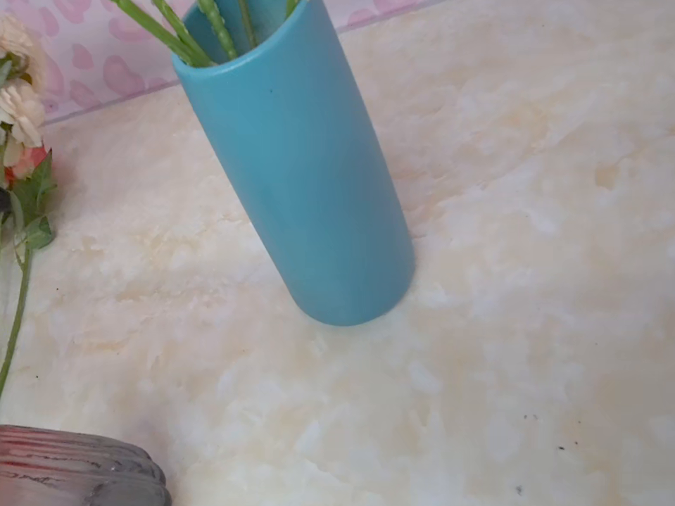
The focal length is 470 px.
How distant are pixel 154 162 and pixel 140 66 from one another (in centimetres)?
17.7

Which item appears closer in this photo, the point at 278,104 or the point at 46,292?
the point at 278,104

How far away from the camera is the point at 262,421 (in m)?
0.338

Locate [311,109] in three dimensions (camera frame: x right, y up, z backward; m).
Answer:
(-0.013, 0.061, -0.222)

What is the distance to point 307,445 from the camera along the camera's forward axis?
0.322m

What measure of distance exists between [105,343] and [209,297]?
0.369 ft

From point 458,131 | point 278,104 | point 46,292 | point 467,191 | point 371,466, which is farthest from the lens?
point 46,292

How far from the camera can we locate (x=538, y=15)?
482 millimetres

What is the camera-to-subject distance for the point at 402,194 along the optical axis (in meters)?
0.415

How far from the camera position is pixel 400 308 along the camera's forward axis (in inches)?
14.17

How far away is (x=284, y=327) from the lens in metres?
0.376

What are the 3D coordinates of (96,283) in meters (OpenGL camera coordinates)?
(-0.253, -0.029, -0.459)

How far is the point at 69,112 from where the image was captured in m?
0.684

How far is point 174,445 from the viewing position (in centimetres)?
34.5

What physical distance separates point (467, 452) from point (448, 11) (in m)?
0.408

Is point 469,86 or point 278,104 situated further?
point 469,86

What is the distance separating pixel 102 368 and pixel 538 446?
34.8cm

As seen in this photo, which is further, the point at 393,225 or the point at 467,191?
the point at 467,191

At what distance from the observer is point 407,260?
1.142ft

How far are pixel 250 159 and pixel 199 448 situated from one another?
22.1 centimetres

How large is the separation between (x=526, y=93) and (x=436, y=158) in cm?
8.9

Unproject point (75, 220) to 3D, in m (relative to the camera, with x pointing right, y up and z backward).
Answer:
(-0.313, 0.037, -0.524)

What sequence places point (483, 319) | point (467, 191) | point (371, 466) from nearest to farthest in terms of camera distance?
point (371, 466), point (483, 319), point (467, 191)
